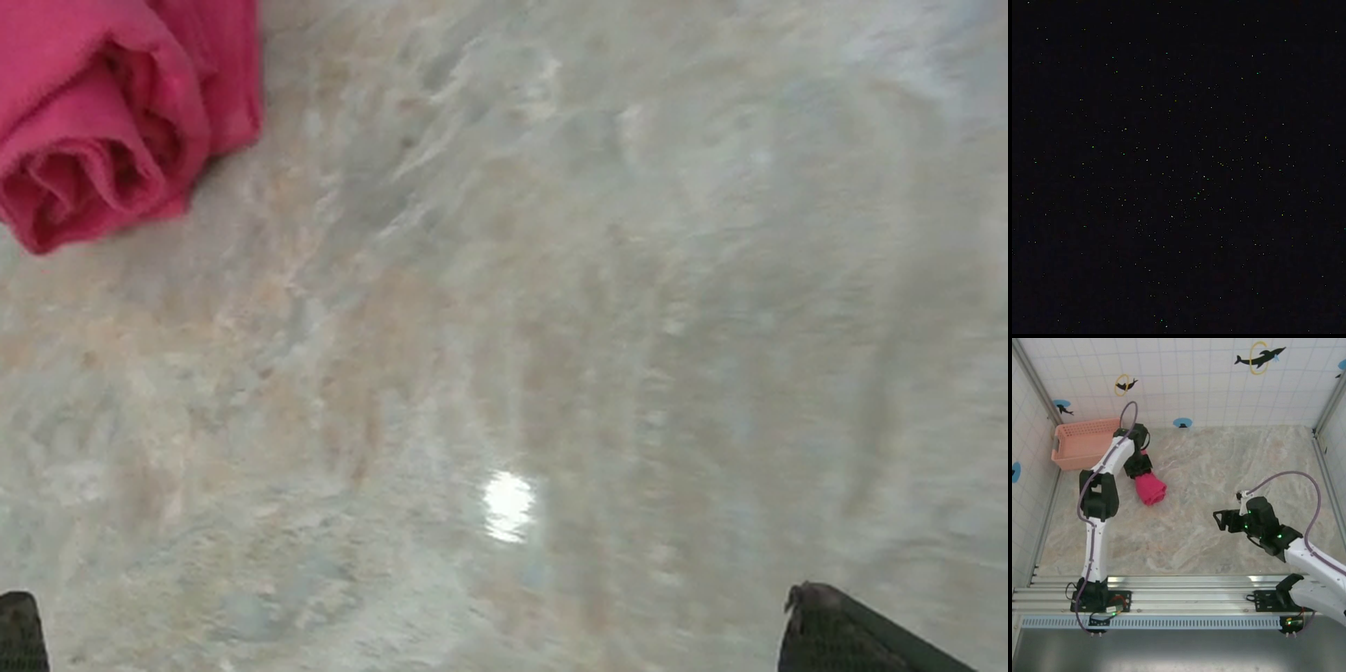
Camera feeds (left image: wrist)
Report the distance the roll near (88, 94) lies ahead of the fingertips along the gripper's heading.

The roll near (88, 94) is 22.7 cm ahead.

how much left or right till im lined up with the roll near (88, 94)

Roughly 10.9 cm left.

